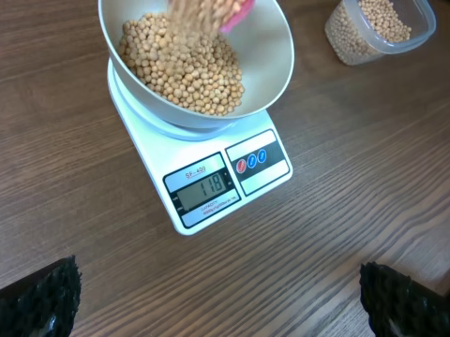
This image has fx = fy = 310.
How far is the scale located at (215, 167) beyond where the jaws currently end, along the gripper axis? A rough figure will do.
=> About 0.21 metres
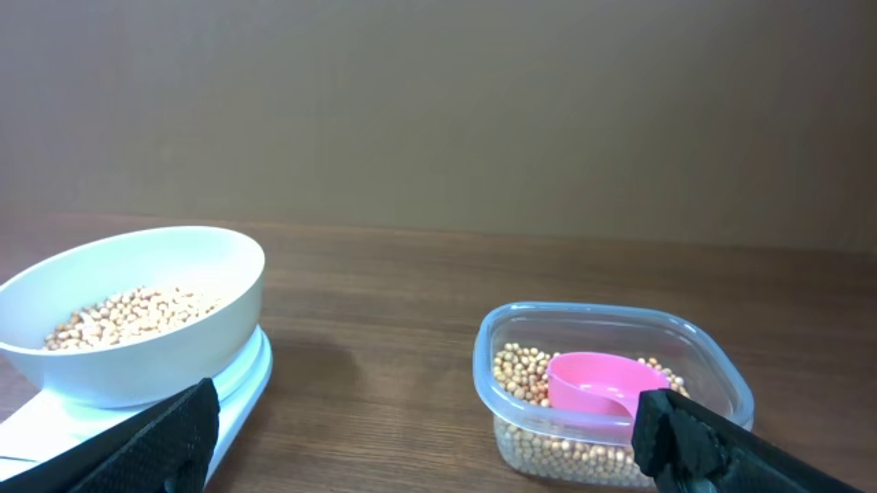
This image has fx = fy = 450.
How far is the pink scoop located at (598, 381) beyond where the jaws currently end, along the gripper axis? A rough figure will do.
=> About 0.17 metres
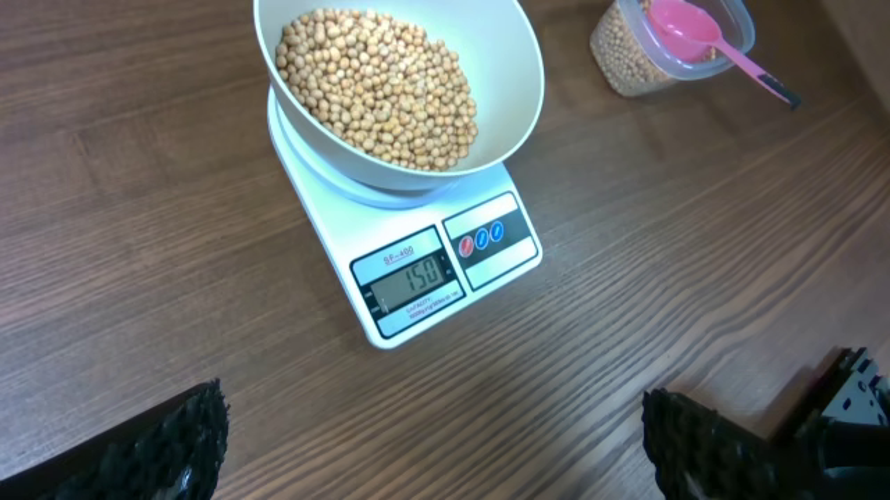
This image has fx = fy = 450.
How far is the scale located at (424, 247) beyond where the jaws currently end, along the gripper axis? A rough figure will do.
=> About 0.21 metres
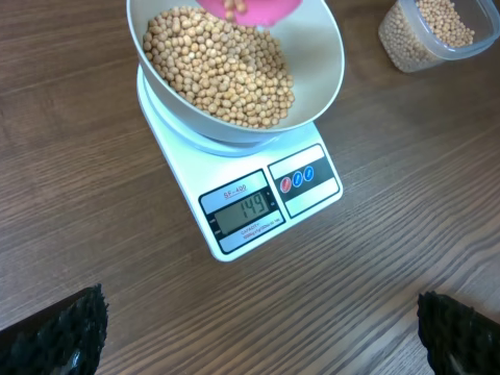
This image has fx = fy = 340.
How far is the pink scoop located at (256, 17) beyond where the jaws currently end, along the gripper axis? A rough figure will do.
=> About 0.20 metres
